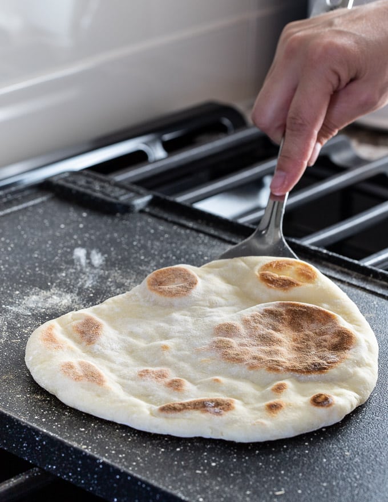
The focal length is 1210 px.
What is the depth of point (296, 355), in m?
0.735
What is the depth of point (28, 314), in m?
0.804
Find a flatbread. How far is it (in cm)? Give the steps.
Location: (214, 351)
Edge pixels: (25, 359), (376, 345)
Apparent span = sqrt((376 - 25)**2 + (359 - 345)**2) = 351 px
Real span ~ 21.5 cm
Depth = focal length * real span / apparent span = 1210 * 21.5 / 351 = 74.1 cm
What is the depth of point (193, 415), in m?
0.690
